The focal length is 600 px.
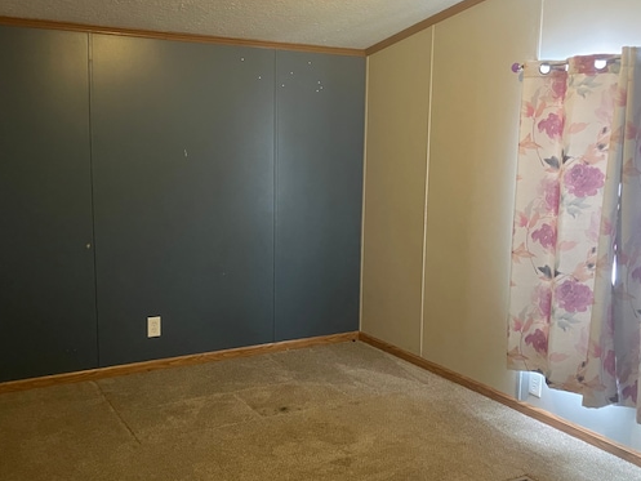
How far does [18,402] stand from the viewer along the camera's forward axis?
3.09 metres

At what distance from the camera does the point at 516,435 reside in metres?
2.88

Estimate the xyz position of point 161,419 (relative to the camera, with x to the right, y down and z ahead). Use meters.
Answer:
(-0.79, 0.89, 2.93)

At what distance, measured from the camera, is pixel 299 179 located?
13.2 ft

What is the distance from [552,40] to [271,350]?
2489 mm

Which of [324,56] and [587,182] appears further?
[324,56]

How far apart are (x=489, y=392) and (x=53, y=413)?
231cm

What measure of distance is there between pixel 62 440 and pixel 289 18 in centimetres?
252

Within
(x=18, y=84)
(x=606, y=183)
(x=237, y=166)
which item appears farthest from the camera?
(x=237, y=166)

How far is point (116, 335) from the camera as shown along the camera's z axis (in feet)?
11.6

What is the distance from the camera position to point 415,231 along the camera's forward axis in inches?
151

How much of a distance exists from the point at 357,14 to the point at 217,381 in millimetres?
2277

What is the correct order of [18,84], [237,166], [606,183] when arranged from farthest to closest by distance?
1. [237,166]
2. [18,84]
3. [606,183]

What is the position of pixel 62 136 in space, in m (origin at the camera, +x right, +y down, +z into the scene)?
(-1.43, -0.58, 3.25)

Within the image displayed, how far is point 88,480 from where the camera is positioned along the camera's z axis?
2.33 m

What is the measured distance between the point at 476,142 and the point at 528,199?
21.8 inches

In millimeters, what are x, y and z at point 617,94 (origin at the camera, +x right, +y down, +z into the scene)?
(1191, -586, 2499)

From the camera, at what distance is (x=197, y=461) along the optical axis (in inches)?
99.0

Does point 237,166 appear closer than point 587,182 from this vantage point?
No

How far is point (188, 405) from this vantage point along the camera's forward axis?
3116 mm

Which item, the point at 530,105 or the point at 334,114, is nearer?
the point at 530,105

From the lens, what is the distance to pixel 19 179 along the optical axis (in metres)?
3.17

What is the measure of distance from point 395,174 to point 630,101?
1.71m
